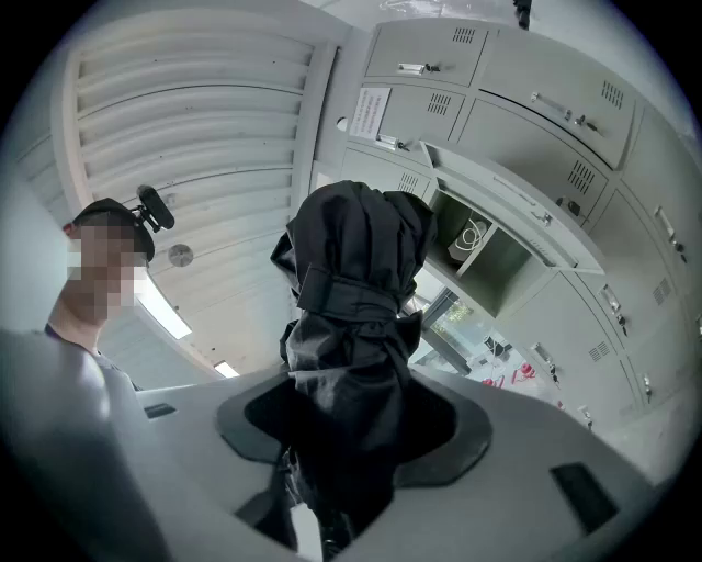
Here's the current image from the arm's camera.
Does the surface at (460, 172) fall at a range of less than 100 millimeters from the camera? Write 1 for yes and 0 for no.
0
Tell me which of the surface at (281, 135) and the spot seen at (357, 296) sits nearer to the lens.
the spot seen at (357, 296)
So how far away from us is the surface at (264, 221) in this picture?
around 1603 millimeters
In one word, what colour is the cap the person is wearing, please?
Black
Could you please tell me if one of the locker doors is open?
Yes, one is open.
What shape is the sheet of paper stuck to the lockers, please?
The sheet of paper is rectangular.
